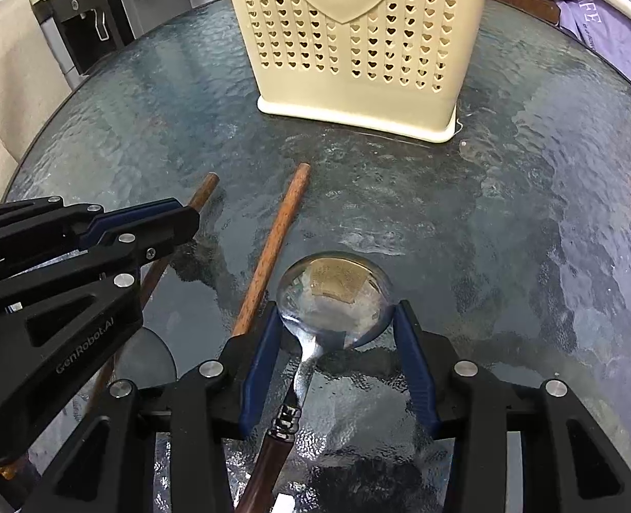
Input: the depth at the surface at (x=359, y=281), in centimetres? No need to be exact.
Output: 12cm
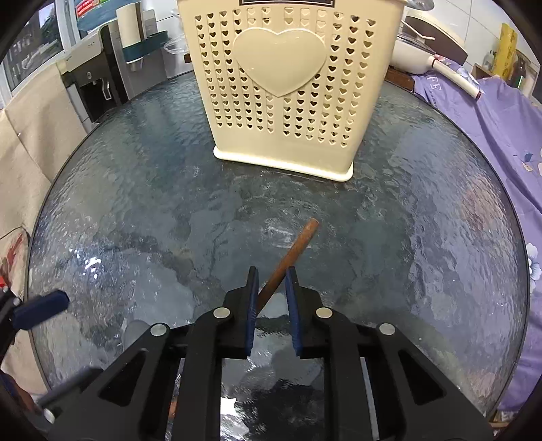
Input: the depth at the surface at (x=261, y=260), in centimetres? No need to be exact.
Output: 14cm
